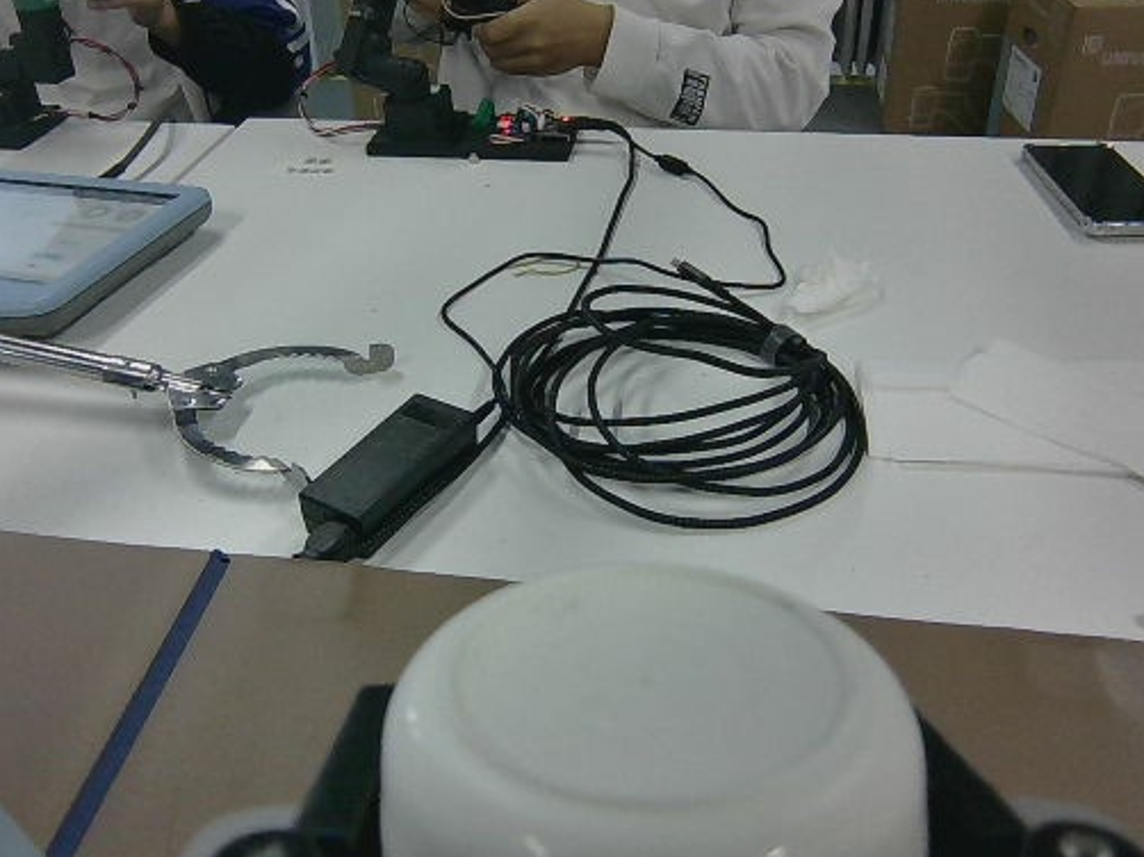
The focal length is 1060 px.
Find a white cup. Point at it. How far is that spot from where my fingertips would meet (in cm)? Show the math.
Where the fingertips would meet: pixel (627, 734), depth ≈ 16.0 cm
White cup: pixel (607, 730), depth ≈ 10.9 cm
Forward = object depth - fingertip depth = 10.9 - 16.0 = -5.1 cm
Right of the fingertips ≈ -0.6 cm
Down from the fingertips ≈ -1.9 cm
Distance = √(forward² + right² + down²) = √((-5.1)² + (-0.6)² + (-1.9)²) = 5.5 cm
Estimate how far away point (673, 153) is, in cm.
99.1
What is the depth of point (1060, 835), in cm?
10.7
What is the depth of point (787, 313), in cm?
75.0
